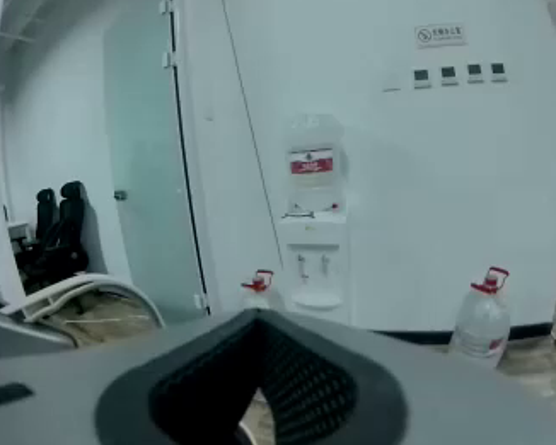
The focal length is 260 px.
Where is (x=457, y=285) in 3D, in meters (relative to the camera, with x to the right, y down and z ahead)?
(0.904, 0.339, 1.153)

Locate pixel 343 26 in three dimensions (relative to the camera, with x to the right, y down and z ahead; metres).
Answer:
(0.324, -0.932, 1.005)

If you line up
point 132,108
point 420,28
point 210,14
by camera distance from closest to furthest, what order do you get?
point 420,28 < point 210,14 < point 132,108

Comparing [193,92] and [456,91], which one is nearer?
[456,91]

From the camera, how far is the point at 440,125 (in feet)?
3.262

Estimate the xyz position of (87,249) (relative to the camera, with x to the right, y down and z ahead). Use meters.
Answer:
(-1.771, 0.297, 2.096)

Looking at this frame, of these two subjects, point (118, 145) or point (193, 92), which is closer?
point (193, 92)

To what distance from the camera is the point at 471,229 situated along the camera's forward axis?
3.494 ft

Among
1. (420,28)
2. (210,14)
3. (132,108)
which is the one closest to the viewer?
(420,28)

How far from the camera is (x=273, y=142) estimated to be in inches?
50.82

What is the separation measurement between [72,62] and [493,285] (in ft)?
10.546

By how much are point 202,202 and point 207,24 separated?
3.261 feet

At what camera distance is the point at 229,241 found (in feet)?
4.732

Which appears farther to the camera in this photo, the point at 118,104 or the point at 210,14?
the point at 118,104

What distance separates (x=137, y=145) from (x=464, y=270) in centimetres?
191.4

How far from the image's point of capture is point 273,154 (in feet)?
4.292

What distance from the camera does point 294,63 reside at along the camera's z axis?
113.8cm

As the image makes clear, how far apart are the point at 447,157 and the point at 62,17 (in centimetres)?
330.9

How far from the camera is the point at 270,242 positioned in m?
1.450

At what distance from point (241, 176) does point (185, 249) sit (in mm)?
507

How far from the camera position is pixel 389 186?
1.153 meters

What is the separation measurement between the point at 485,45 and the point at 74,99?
283.5 centimetres

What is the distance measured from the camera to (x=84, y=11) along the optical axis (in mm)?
1386
